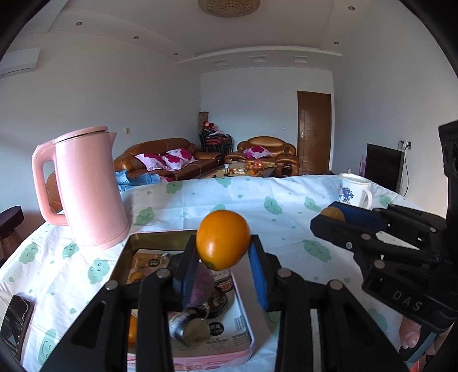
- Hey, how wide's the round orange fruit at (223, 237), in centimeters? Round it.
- about 3 centimeters
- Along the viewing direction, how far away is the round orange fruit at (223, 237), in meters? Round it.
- about 0.10 meters
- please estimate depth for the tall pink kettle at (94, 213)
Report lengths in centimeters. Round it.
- about 26 centimeters
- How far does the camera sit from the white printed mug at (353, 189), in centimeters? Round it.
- about 37 centimeters
